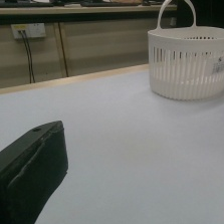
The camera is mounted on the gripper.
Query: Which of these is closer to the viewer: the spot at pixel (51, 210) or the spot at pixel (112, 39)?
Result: The spot at pixel (51, 210), I think.
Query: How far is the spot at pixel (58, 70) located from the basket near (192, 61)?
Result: It's about 131.7 centimetres.
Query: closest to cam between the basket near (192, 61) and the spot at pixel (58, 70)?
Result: Closer: the basket near (192, 61)
